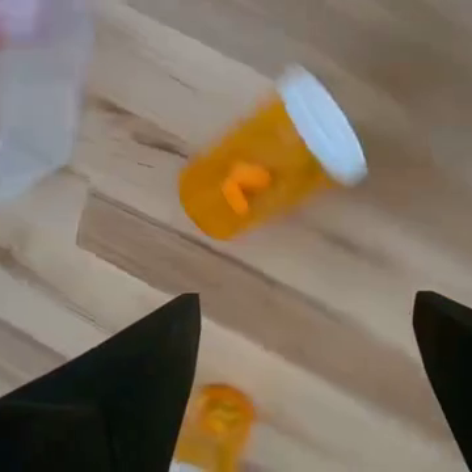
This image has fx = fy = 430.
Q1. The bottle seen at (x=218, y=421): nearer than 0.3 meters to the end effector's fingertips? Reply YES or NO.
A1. YES

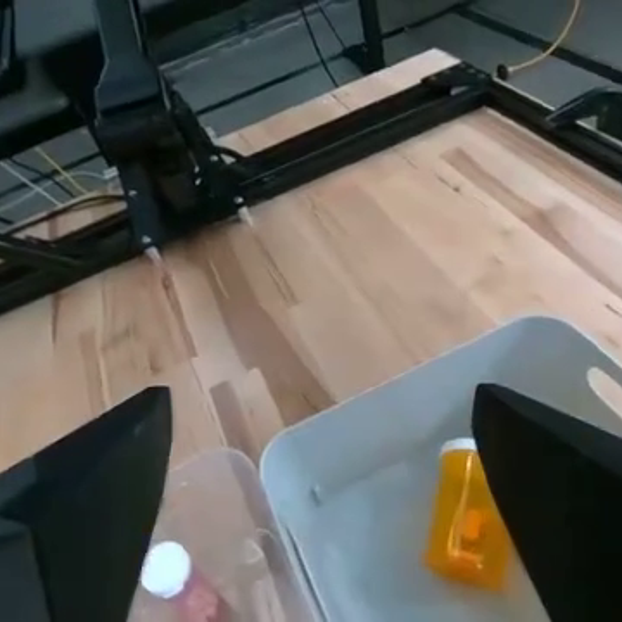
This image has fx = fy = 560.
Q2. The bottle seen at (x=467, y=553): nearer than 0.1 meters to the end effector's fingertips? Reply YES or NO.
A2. NO

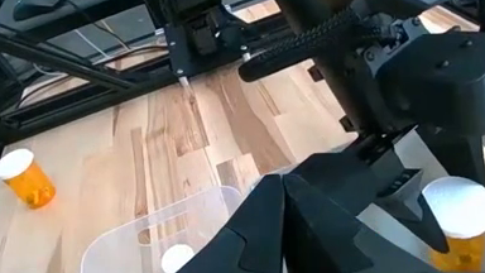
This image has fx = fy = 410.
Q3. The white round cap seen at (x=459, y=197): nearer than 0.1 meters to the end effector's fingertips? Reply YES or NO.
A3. NO

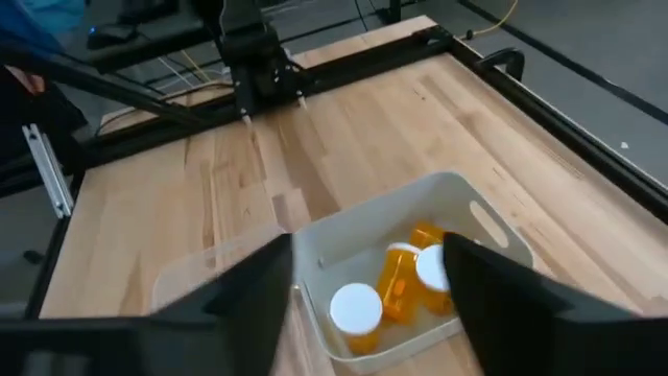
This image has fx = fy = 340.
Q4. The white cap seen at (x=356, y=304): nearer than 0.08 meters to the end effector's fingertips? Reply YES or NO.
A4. NO

